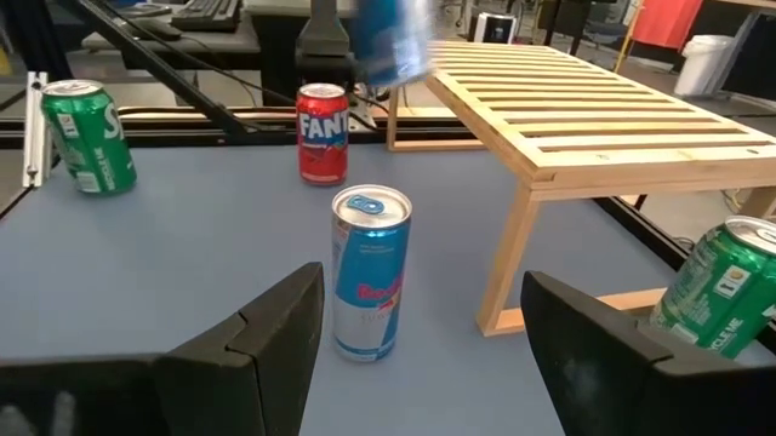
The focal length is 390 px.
**How wide is the slim blue-and-silver can at <369, 273> from the gripper's point of view? (in centimetres) Return JSON.**
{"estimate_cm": 4.9}

**At what distance from the camera does the slim blue-and-silver can at <369, 273> appear? (in centimetres) Return JSON.**
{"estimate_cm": 25.7}

